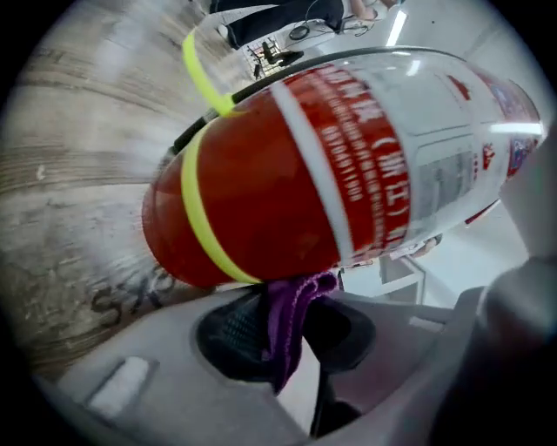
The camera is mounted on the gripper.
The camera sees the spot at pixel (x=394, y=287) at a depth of 73 cm.
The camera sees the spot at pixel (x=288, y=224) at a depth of 5 cm.
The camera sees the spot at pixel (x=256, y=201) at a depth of 5 cm.
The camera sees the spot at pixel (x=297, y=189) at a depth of 4 cm.
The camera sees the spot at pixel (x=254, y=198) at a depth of 5 cm.
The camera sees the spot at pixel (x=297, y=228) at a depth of 5 cm.
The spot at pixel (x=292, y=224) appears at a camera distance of 5 cm.
